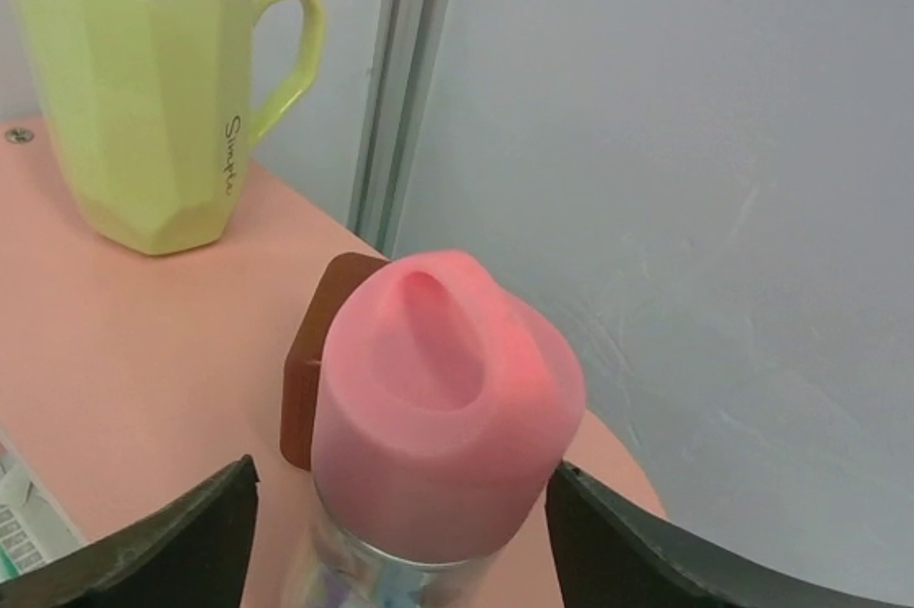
[request] Scanning the image like a line of Arabic text, which would you come to first, the yellow mug or the pink cap seen at <452, 404>?
[a] the yellow mug
[b] the pink cap
[reply] [b]
[request] Cutting the print down the middle and keeping only the left piece, would you still have most of the yellow mug?
[a] yes
[b] no
[reply] [a]
[request] A robot reported the yellow mug as the more distant object compared with the pink cap seen at <452, 404>. Was that report accurate?
[a] no
[b] yes
[reply] [b]
